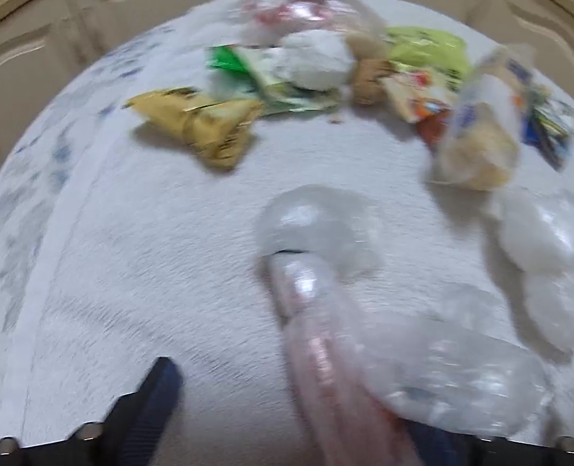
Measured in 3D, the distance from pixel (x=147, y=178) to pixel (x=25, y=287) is 0.10 m.
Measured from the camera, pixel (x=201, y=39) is 0.28 m away.
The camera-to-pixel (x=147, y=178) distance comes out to 0.19 m.
